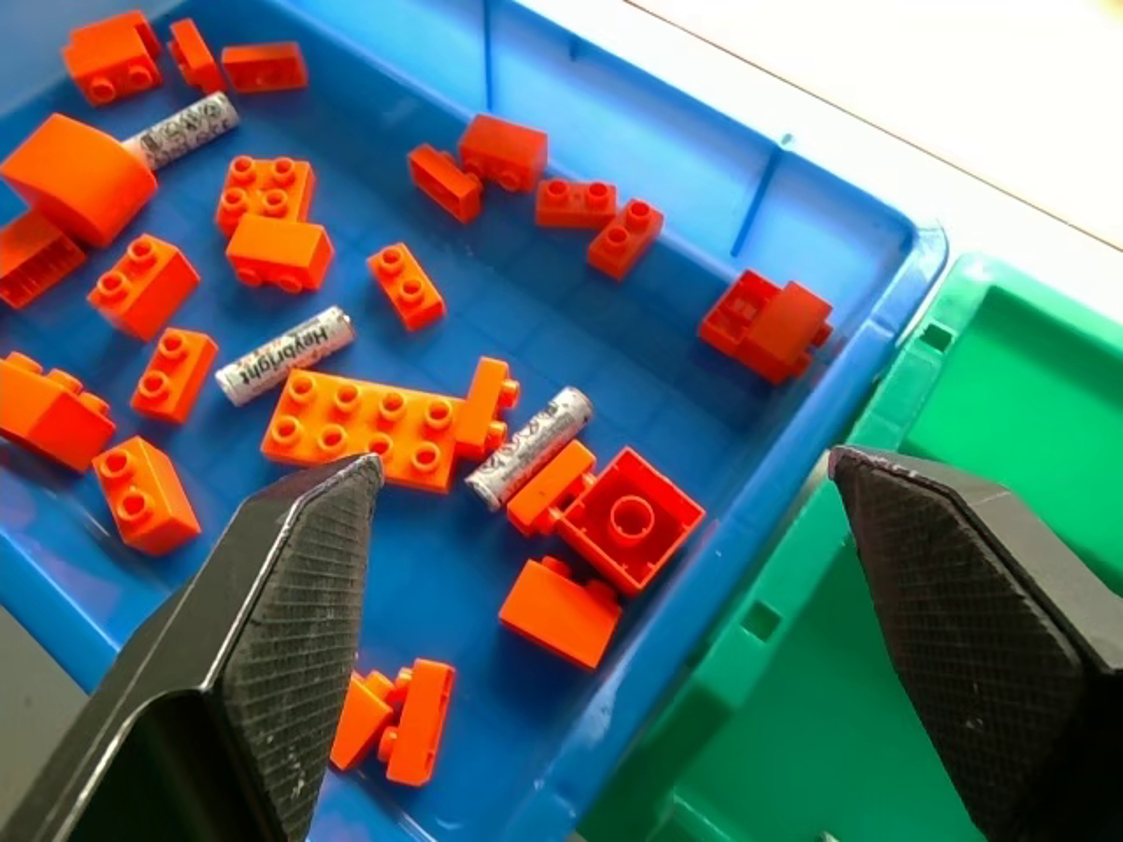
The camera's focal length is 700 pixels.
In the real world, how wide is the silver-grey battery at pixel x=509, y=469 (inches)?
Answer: About 0.5 inches, judging by the image.
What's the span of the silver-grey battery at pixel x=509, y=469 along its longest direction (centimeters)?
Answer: Around 4.7 centimeters, longest side.
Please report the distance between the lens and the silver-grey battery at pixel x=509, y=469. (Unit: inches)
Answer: Estimated at 8.3 inches.
